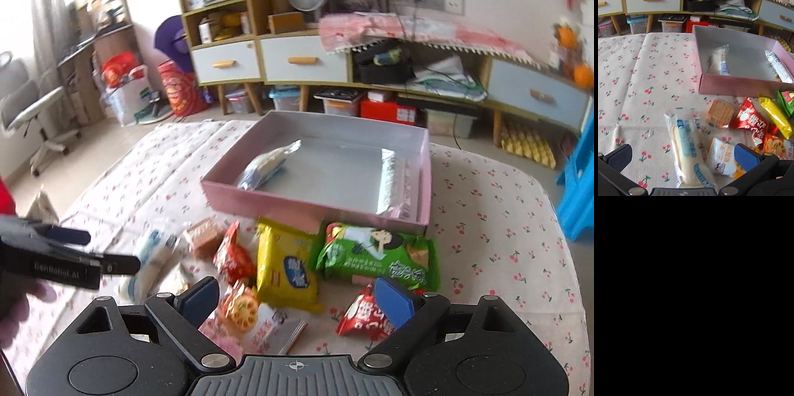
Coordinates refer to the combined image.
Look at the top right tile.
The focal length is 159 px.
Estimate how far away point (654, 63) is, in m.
0.322
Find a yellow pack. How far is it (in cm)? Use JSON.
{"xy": [777, 117], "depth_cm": 21.1}
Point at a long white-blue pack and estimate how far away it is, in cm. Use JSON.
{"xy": [690, 151], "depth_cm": 18.7}
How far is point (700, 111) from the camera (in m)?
0.251
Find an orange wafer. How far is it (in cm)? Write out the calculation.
Pixel: (719, 113)
Opposite edges: (709, 108), (731, 120)
Span in the image = √((731 − 709)² + (120 − 108)²) = 25 px
Actual span ≈ 3.6 cm
Distance from the camera = focal length × actual span / span in the image = 159 × 3.6 / 25 = 22.9 cm
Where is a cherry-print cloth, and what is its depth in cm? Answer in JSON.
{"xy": [609, 91], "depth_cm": 26.9}
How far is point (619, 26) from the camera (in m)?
1.039
